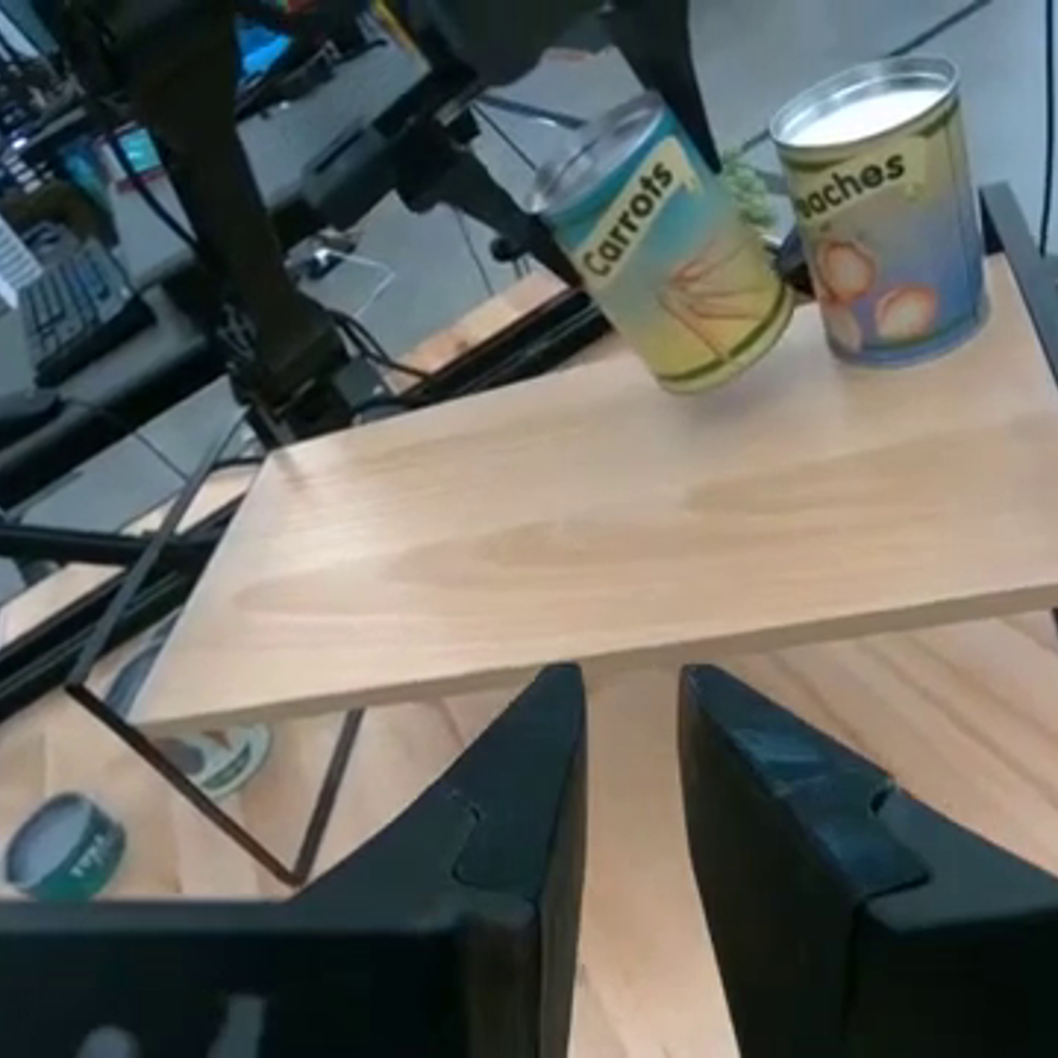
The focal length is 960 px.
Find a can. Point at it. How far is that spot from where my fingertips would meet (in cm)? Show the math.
Where the fingertips would meet: pixel (643, 697), depth: about 10.9 cm
Can: pixel (868, 130), depth: about 32.7 cm
Ahead = object depth - fingertip depth = 32.7 - 10.9 = 21.8 cm
Right of the fingertips: about 9.9 cm
Down from the fingertips: about -15.8 cm
Total distance = sqrt(ahead^2 + right^2 + down^2) = sqrt(21.8^2 + 9.9^2 + (-15.8)^2) = 28.7 cm
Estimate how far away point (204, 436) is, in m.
1.097
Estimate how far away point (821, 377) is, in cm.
40.3
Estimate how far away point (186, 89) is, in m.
0.500
